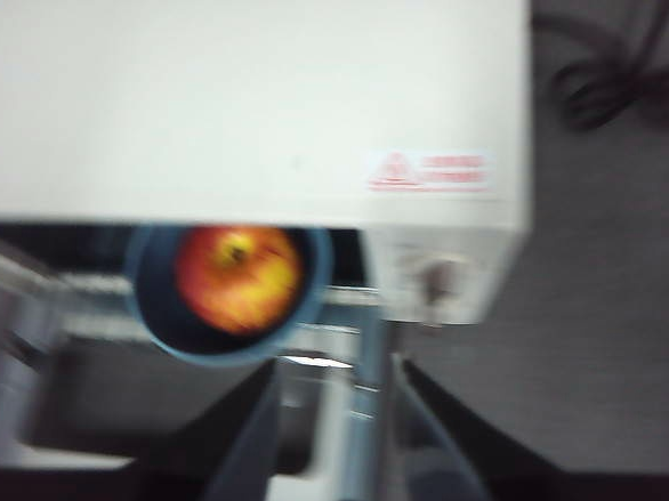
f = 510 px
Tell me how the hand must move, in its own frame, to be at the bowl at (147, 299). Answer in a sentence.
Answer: It's 11.3 cm to the left, 5.2 cm down and 16.2 cm forward in the gripper's frame.
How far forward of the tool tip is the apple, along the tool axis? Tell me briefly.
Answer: Something like 15.3 cm.
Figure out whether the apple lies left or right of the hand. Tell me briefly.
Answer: Going by the photo, left.
